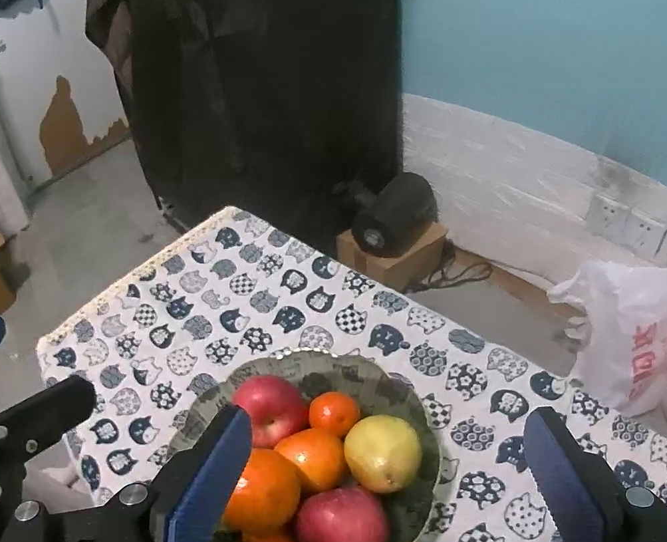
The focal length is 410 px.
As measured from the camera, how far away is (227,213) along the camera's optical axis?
663 millimetres

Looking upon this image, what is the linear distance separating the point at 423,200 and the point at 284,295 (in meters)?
0.587

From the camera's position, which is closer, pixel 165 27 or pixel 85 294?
pixel 165 27

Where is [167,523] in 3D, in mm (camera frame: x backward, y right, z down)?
(-68, -36, 50)

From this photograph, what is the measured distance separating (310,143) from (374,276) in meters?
0.346

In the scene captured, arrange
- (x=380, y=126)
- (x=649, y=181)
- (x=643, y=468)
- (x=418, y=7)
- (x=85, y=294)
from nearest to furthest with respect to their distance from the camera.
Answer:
1. (x=643, y=468)
2. (x=649, y=181)
3. (x=418, y=7)
4. (x=380, y=126)
5. (x=85, y=294)

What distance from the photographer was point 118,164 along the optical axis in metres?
1.996

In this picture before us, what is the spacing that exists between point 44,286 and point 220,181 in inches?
41.51

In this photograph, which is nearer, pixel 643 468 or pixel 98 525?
pixel 98 525

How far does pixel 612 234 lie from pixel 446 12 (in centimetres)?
59.1

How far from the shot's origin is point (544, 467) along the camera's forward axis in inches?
3.51

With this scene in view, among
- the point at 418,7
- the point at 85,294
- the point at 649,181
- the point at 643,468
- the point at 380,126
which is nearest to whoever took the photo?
the point at 643,468

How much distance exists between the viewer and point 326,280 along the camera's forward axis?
524 millimetres

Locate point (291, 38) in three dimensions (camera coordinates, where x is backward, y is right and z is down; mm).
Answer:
(-666, -89, -427)

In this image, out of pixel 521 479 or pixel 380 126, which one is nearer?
pixel 521 479

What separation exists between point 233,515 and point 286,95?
69.2cm

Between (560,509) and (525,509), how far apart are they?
0.261m

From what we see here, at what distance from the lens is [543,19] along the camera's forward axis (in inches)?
23.25

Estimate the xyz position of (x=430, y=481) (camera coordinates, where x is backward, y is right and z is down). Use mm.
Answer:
(-280, 72, 162)

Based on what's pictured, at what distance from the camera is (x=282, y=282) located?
0.543 metres

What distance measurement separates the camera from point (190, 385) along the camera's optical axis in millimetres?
451

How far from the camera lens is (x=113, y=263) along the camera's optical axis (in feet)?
4.320

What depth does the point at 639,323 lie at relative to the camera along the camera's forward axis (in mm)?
578
